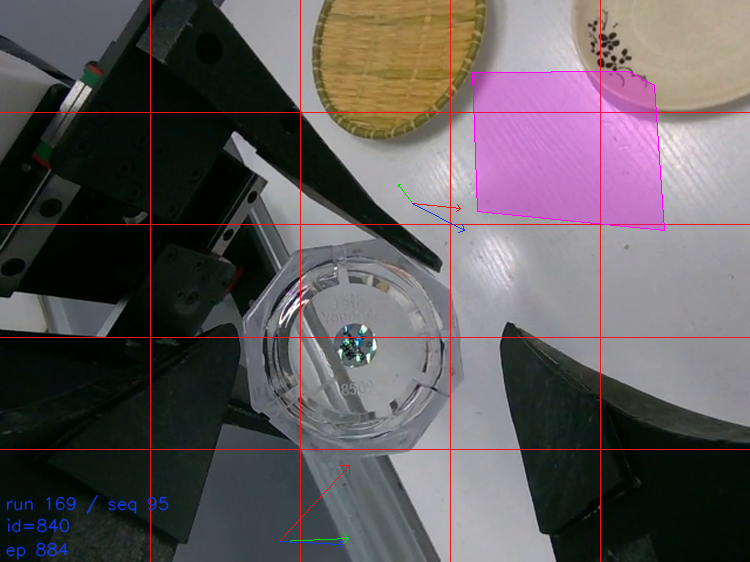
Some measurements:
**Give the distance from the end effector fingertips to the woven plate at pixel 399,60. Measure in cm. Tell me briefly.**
About 34.2 centimeters.

